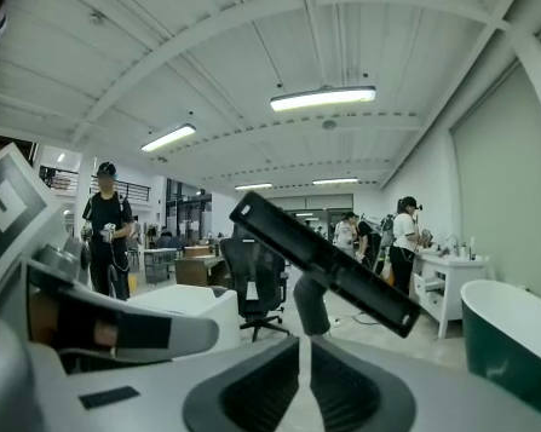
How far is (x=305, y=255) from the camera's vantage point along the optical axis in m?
0.21

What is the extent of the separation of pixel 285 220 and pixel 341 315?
2.27 m

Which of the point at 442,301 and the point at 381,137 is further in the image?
the point at 381,137

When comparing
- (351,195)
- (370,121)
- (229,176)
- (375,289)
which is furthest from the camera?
(229,176)

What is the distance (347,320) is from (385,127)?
2883 mm

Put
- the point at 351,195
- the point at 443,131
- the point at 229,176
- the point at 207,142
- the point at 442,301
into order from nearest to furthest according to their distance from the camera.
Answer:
1. the point at 442,301
2. the point at 443,131
3. the point at 207,142
4. the point at 351,195
5. the point at 229,176

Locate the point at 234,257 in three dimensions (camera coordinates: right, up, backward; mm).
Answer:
(-314, -343, -1536)

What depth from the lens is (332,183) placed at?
15.011ft

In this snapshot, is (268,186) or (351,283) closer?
(351,283)

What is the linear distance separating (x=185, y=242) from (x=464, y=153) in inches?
233.75

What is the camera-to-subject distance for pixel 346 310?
2073 mm

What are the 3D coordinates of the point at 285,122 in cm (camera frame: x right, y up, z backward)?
(20.6, 158.1, -299.9)

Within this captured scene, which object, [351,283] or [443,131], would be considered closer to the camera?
[351,283]

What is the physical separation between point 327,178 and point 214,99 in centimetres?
317.6

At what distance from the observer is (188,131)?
2612 millimetres

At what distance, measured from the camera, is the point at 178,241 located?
4809 millimetres

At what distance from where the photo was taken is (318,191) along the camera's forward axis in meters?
4.67

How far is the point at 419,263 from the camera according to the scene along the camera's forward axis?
1755 millimetres

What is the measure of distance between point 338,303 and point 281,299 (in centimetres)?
126.3

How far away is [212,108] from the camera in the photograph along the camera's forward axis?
2.62 metres

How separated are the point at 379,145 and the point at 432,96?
1684 mm

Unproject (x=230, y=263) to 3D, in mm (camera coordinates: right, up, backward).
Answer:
(-352, -400, -1556)

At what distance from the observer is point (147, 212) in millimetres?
4998
